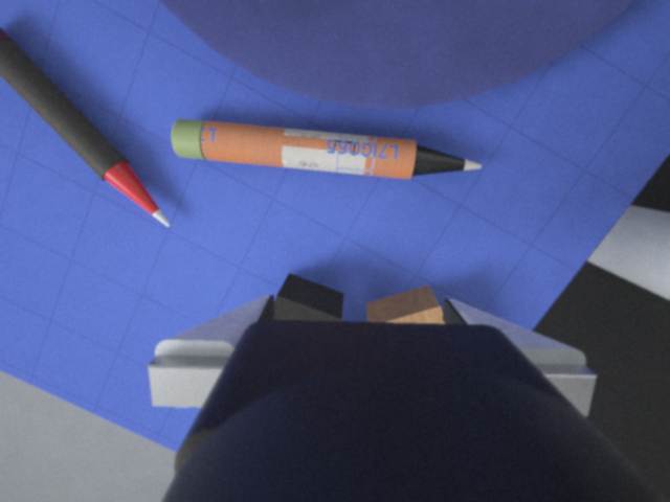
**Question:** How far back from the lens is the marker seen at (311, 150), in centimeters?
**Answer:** 17 centimeters

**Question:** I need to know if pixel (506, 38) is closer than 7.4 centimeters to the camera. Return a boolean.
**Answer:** false

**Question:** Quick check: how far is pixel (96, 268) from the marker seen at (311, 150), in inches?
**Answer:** 6 inches

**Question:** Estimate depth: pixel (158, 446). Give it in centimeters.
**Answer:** 108 centimeters

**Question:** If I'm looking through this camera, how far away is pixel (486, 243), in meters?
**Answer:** 0.20 meters

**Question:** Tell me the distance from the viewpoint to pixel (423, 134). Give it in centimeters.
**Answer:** 18 centimeters

